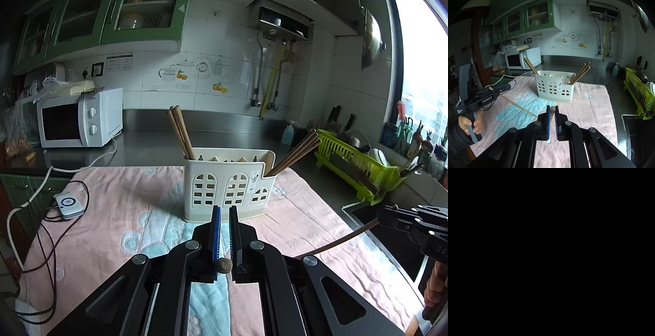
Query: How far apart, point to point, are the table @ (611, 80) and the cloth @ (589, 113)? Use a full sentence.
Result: The actual distance between the table @ (611, 80) and the cloth @ (589, 113) is close to 56.1 centimeters.
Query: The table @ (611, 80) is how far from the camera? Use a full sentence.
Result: Relative to the camera, the table @ (611, 80) sits at a depth of 62.6 centimeters.
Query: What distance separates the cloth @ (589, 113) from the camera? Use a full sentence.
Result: In this image, the depth of the cloth @ (589, 113) is roughly 32.6 centimeters.
